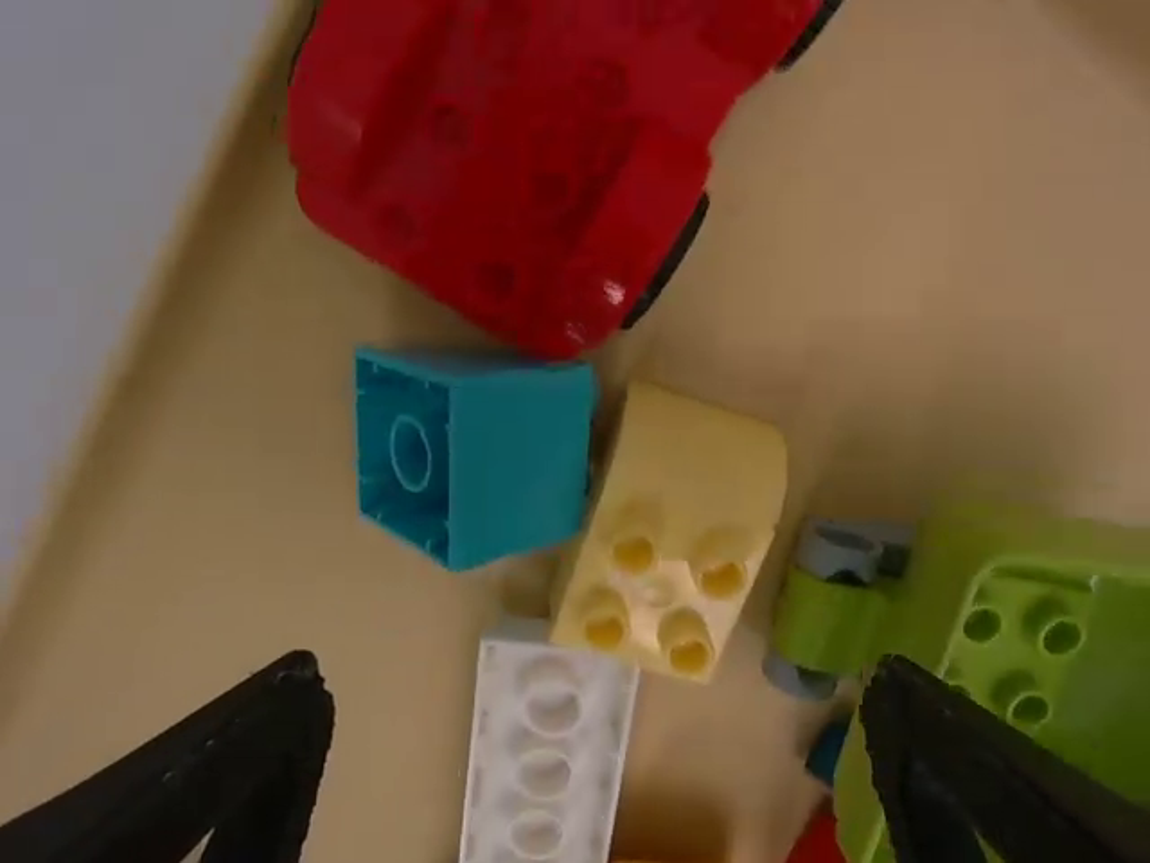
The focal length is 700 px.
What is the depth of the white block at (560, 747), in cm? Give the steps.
Real span ≈ 3.3 cm
Edges: (471, 739), (623, 754)
Span in the image = √((623 − 471)² + (754 − 739)²) = 153 px
Distance from the camera = focal length × real span / span in the image = 700 × 3.3 / 153 = 15.1 cm
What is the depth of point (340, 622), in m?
0.152
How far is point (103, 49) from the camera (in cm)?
12.0
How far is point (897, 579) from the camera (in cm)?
13.6
